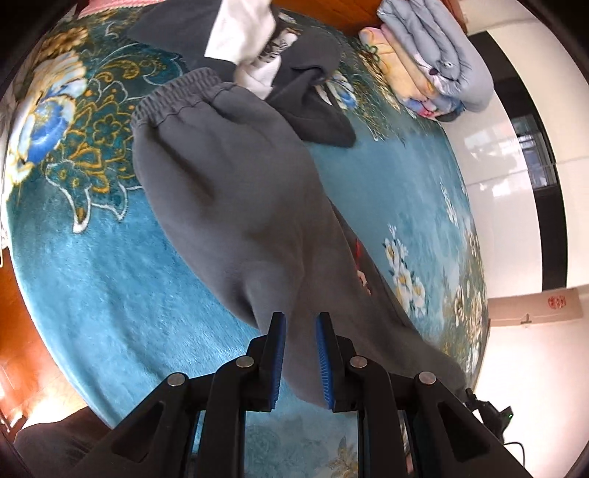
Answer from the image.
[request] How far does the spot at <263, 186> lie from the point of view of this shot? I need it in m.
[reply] ~0.190 m
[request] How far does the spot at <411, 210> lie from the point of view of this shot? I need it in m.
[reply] ~0.507 m
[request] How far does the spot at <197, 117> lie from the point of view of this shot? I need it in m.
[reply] ~0.158 m
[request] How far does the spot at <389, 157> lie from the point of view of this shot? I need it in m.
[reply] ~0.483 m
